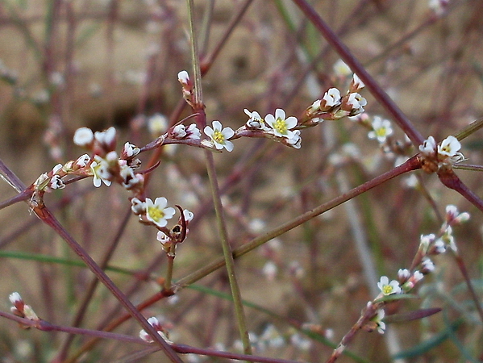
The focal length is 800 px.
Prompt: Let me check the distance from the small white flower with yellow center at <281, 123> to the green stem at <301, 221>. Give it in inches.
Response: 0.7

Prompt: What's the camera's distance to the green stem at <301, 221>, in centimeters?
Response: 14.1

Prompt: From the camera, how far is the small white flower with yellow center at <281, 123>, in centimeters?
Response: 14.0

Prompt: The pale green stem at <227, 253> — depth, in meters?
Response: 0.147

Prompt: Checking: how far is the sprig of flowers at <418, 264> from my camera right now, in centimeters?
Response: 15.8

